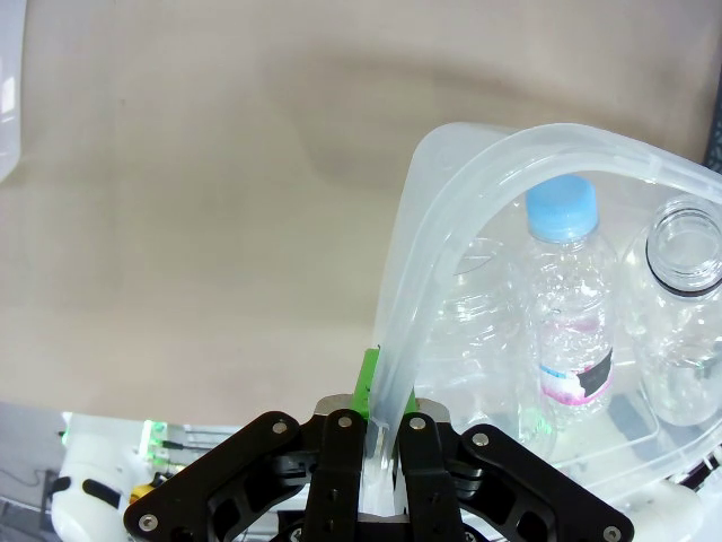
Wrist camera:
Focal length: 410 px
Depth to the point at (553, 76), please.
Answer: It's roughly 27.3 cm from the lens.
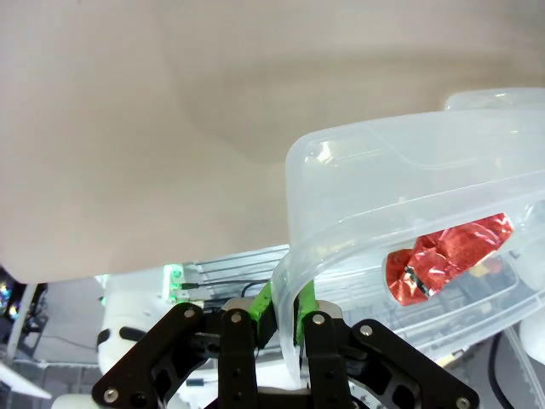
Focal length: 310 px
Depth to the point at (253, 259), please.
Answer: It's roughly 62.6 cm from the lens.
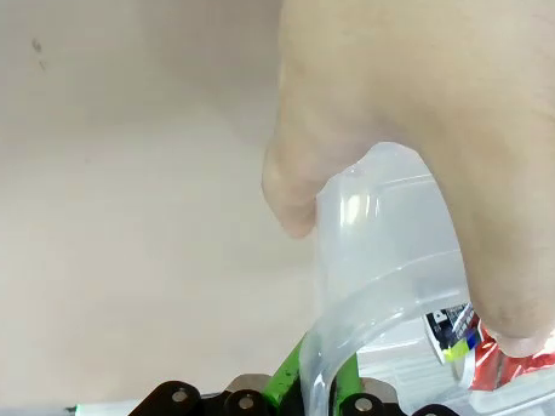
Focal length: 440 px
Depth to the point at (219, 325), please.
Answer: It's roughly 42.3 cm from the lens.
